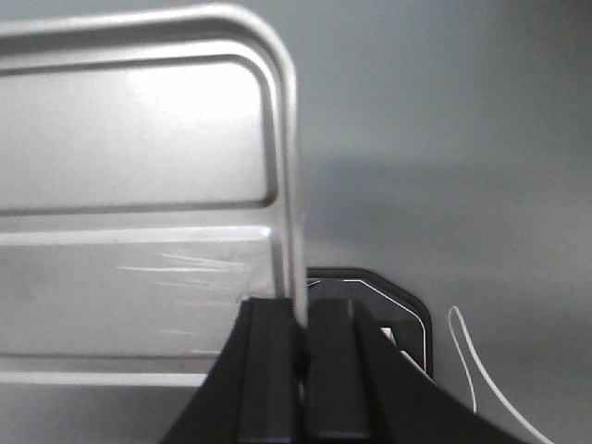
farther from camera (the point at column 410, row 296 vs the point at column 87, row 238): The point at column 410, row 296.
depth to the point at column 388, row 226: 101.7 cm.
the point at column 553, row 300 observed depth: 104.0 cm.
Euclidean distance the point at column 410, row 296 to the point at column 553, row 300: 35.8 cm.
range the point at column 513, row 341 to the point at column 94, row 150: 108.6 cm.
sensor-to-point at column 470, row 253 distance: 99.9 cm.
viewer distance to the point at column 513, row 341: 102.9 cm.
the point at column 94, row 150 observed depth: 14.6 cm.
